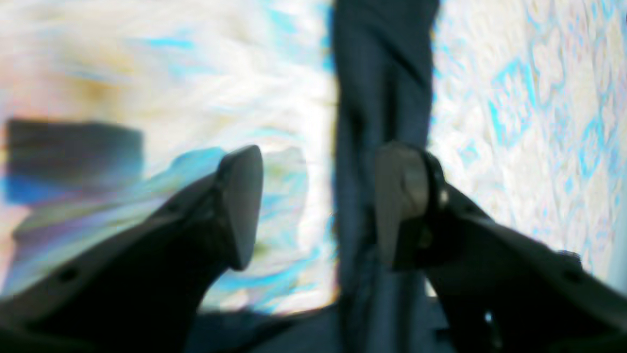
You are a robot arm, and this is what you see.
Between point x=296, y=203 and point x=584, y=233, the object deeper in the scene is point x=584, y=233.
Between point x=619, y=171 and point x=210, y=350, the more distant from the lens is point x=619, y=171.
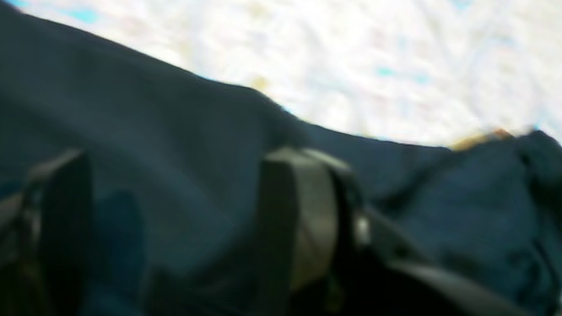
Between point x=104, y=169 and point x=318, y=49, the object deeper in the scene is point x=318, y=49.
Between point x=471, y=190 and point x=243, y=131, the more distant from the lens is point x=471, y=190.
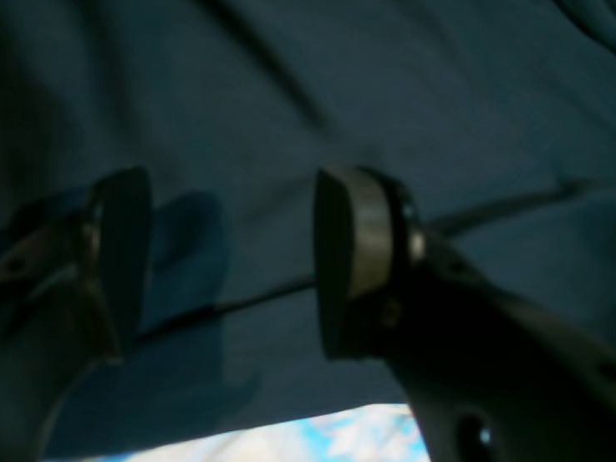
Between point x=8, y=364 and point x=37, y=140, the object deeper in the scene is point x=37, y=140.
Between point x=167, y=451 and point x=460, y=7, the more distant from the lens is point x=460, y=7.
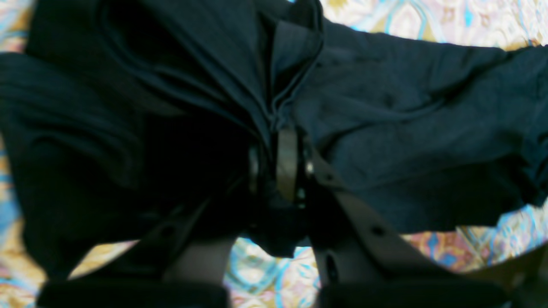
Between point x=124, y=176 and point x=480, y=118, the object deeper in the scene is point x=480, y=118.
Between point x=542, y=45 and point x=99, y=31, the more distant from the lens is point x=542, y=45.
